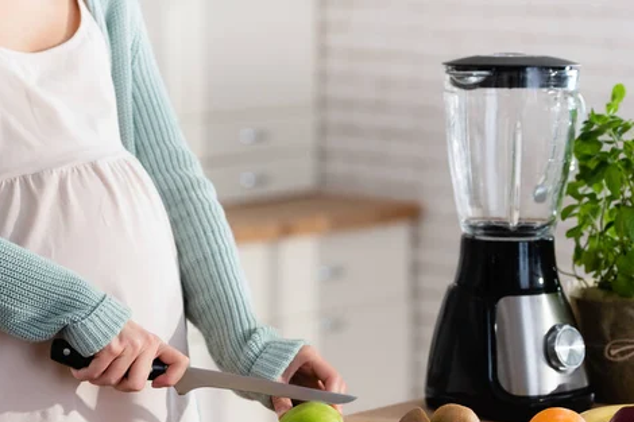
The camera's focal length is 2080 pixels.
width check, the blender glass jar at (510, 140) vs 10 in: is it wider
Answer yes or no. no
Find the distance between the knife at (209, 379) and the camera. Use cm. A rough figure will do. Depth: 203 cm.
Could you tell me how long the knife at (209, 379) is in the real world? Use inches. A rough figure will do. I make the knife at (209, 379) about 12 in.
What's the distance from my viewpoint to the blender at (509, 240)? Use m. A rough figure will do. The blender at (509, 240) sits about 2.17 m away.
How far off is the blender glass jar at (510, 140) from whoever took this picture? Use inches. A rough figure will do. That's 93 in.
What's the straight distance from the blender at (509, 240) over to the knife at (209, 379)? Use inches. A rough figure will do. Best guess: 15 in.
